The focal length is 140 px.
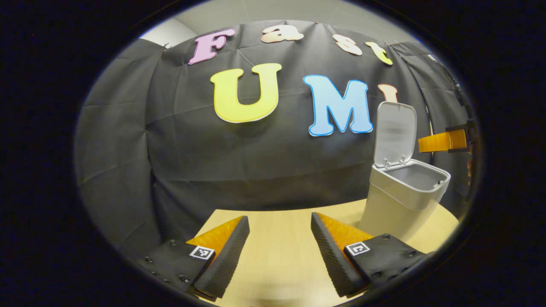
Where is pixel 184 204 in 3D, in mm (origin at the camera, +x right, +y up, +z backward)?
(-539, -320, -649)

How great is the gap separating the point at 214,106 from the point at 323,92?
0.487 metres

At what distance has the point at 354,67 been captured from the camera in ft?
1.565

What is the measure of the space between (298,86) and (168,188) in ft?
3.115

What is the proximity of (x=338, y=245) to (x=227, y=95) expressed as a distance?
0.639 metres

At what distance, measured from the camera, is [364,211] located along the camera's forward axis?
0.322 meters

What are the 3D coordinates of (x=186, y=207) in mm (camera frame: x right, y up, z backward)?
(-534, -344, -655)

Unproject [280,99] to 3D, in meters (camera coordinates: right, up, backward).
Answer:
(0.029, 0.276, -0.528)

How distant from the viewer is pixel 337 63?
477mm

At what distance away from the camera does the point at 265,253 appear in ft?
1.132

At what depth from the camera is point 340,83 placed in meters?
0.503

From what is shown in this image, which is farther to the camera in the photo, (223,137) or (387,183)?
(223,137)

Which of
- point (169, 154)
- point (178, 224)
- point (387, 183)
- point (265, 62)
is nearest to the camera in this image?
point (387, 183)

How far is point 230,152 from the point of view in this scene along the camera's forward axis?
57.7 cm

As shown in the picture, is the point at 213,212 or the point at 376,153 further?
the point at 213,212

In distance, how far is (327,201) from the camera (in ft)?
2.079

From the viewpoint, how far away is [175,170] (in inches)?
23.62

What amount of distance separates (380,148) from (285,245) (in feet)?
1.521

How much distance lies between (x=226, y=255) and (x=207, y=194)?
0.664 m

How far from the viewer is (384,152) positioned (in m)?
0.300

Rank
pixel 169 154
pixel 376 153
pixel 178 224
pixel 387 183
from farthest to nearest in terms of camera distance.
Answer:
pixel 178 224, pixel 169 154, pixel 376 153, pixel 387 183

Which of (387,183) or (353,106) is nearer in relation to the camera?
(387,183)

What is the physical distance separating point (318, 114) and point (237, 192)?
1.802ft
